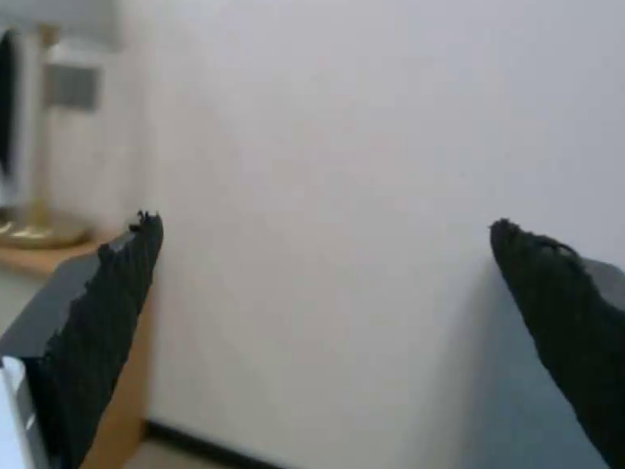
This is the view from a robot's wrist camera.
[request] How far is it from the wall @ x=324, y=141 over to the surface at x=345, y=459, in mm?
[reply] 606
[request] How far is it from the surface at x=306, y=77 over to the surface at x=379, y=442, in mm?
[reply] 700
[request] How far is it from the surface at x=153, y=323 over to the surface at x=462, y=20, in mm?
[reply] 966
[request] How far is it from the surface at x=218, y=153 over to the surface at x=204, y=460, in mm?
[reply] 633
[request] So how far away from us is the surface at x=218, y=153 in this picture, in mm?
[reply] 1010
[request] Find the distance between the wall @ x=324, y=141 and the camera. I need it in mm.
[reply] 957
